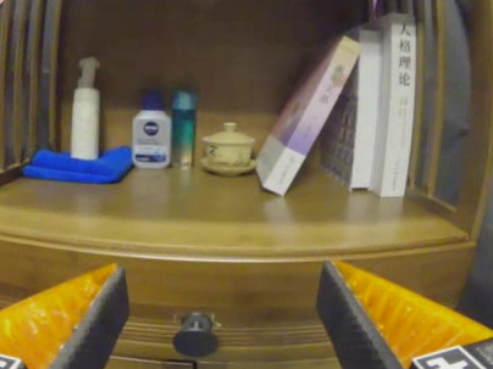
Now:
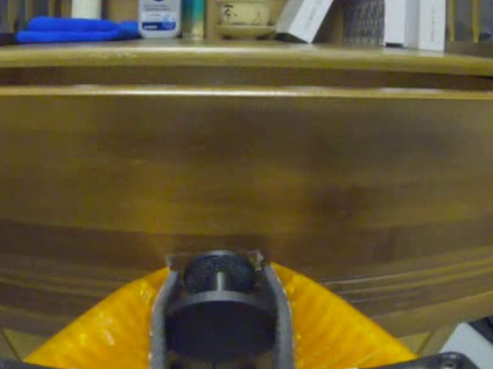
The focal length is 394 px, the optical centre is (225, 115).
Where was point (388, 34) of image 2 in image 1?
[355, 181]
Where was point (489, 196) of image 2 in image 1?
out of view
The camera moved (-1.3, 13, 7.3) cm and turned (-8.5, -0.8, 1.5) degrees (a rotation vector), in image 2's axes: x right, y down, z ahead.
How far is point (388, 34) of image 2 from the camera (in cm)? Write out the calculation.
In image 1: (355, 181)
Lens distortion: too large to triangulate
Estimated depth ≈ 43.5 cm
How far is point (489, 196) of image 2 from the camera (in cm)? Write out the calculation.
In image 1: out of view, so can't triangulate
Estimated depth ≈ 14.2 cm
